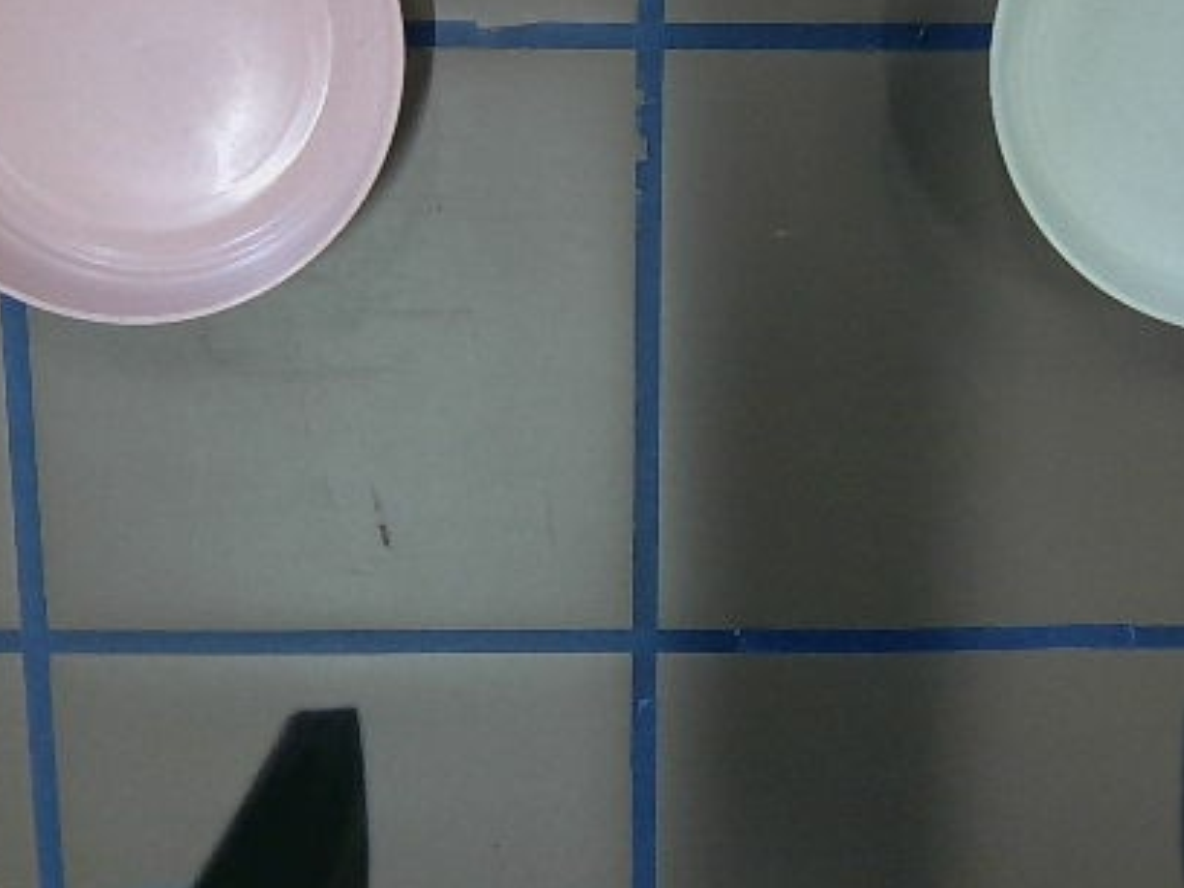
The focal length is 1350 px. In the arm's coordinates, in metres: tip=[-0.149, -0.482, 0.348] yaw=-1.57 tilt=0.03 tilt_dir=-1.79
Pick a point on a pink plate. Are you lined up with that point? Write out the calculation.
Pink plate: pixel (120, 13)
Going straight down, the gripper lands at: (676, 287)
Error right in the image ≈ -0.202 m
Error up in the image ≈ 0.107 m
Image right, in the arm's axes = (cos(yaw), sin(yaw)) = (cos(-1.57), sin(-1.57)) = (0.001, -1.000)
Image up, in the arm's axes = (-sin(yaw), cos(yaw)) = (1.000, 0.001)
Move = error right × image right + error up × image up = -0.202 × (0.001, -1.000) + 0.107 × (1.000, 0.001) = (0.107, 0.202) m
Goal = tip + move = (-0.149, -0.482) + (0.107, 0.202) = (-0.042, -0.280) m
Length of the move = √(0.107² + 0.202²) = 0.229 m
Lined up (within 0.02 m)? 0.229 ≥ 0.02, so no
